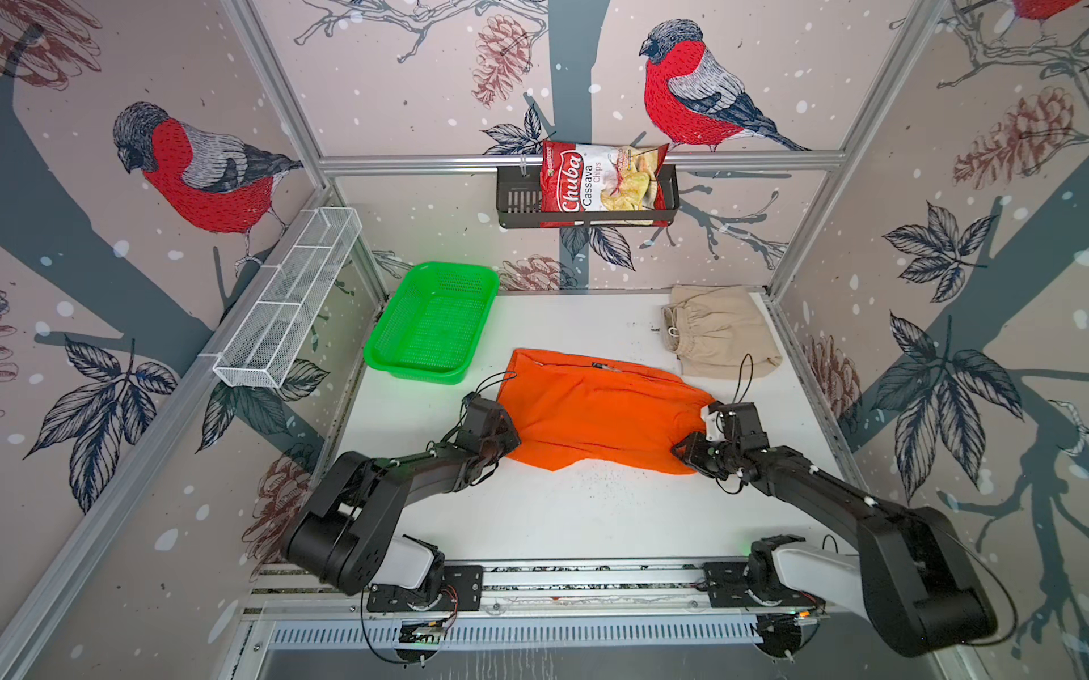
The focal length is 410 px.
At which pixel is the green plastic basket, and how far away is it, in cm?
(433, 329), 115.0 cm
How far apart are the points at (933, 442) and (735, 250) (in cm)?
62.7
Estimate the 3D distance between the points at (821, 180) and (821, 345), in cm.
41.1
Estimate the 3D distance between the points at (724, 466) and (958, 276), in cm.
50.0
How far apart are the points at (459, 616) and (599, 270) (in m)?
0.895
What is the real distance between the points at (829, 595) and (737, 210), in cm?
85.9
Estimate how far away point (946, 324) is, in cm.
70.9
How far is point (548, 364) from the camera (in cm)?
104.5
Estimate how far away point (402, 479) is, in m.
0.471
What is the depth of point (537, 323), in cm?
116.6
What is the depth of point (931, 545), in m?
0.451
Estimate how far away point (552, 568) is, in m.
0.779
